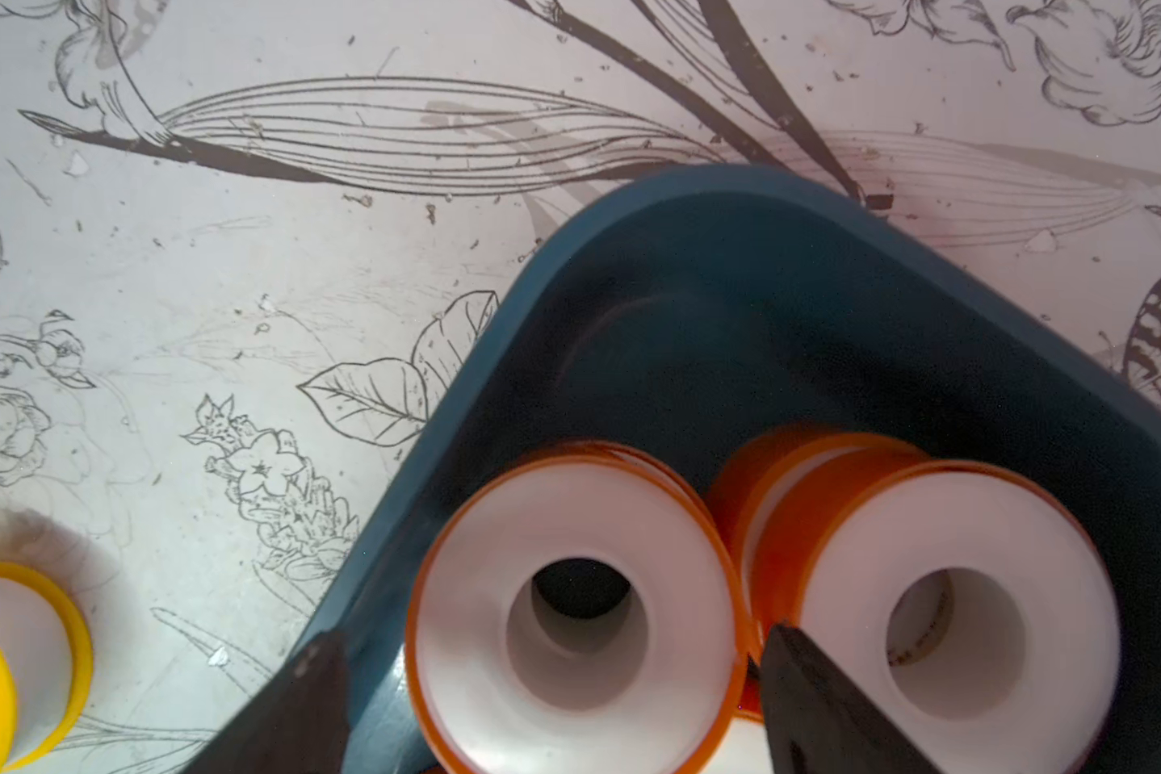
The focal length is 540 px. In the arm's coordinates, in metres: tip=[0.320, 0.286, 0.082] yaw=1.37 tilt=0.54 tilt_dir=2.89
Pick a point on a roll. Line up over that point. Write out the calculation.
Roll: pixel (572, 714)
Where the gripper would land: (551, 551)
Offset right in the image ~ 0.004 m
Offset up in the image ~ -0.020 m
Image right, in the arm's axes = (cos(yaw), sin(yaw)) = (cos(1.37), sin(1.37)) = (0.199, 0.980)
Image up, in the arm's axes = (-sin(yaw), cos(yaw)) = (-0.980, 0.199)
Move = offset right * image right + offset up * image up = 0.004 * (0.199, 0.980) + (-0.020) * (-0.980, 0.199) = (0.020, 0.000) m
Target = tip + move = (0.320, 0.286) + (0.020, 0.000) = (0.340, 0.286) m
Length of the move = sqrt(0.020**2 + 0.000**2) = 0.02000 m
Lined up already (within 0.02 m)? 0.02000 >= 0.02, so no
